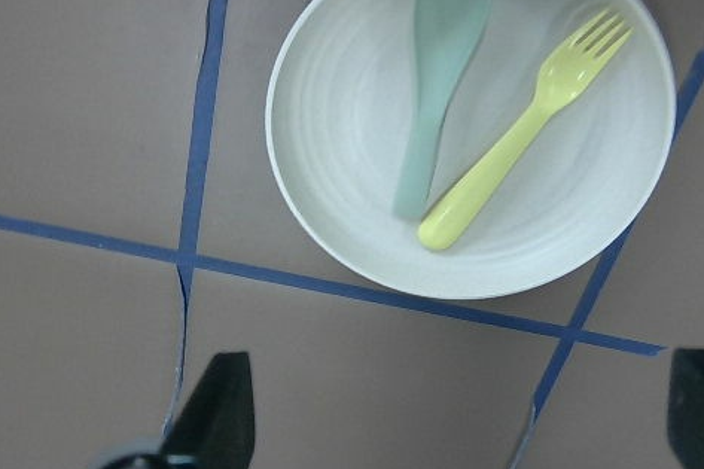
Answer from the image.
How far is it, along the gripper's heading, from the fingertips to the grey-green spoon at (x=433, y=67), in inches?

8.1 inches

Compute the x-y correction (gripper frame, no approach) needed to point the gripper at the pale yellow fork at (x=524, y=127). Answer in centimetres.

Right: 4.3 centimetres; up: 3.3 centimetres

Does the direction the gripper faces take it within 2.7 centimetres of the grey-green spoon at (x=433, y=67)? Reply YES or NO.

NO

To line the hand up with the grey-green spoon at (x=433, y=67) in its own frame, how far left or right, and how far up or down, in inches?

Left: 0.2 inches; up: 2.5 inches

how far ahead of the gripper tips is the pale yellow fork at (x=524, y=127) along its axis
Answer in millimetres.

209 millimetres

